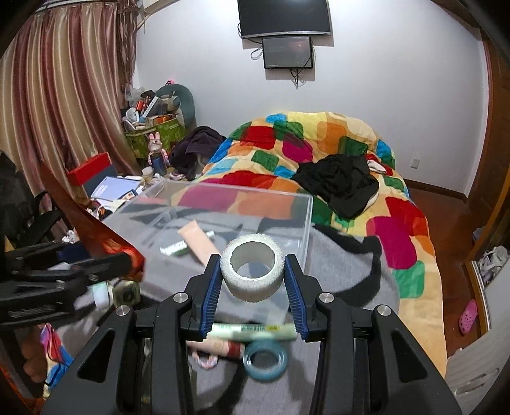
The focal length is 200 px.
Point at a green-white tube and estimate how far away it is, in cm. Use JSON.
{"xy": [255, 330], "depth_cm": 16.0}
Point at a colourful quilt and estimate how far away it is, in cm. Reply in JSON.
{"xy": [331, 135], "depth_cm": 76.5}
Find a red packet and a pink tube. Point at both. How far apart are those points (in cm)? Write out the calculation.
Red packet: pixel (105, 236), depth ≈ 13.4 cm
Pink tube: pixel (198, 243), depth ≈ 26.1 cm
Gap across the image ≈ 5.6 cm
Depth gap = 26.1 - 13.4 = 12.7 cm
Total distance = sqrt(gap across the image^2 + depth gap^2) = sqrt(5.6^2 + 12.7^2) = 13.9 cm
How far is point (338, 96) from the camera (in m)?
1.309
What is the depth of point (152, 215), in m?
0.311
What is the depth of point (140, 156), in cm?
175.2
